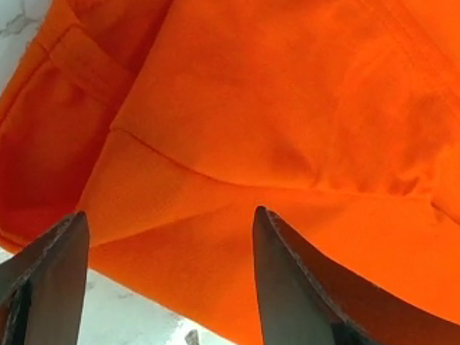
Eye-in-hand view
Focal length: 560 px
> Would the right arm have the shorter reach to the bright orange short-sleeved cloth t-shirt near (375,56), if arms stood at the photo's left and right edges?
Yes
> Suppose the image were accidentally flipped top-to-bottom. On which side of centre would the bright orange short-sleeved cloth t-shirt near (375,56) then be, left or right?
Right
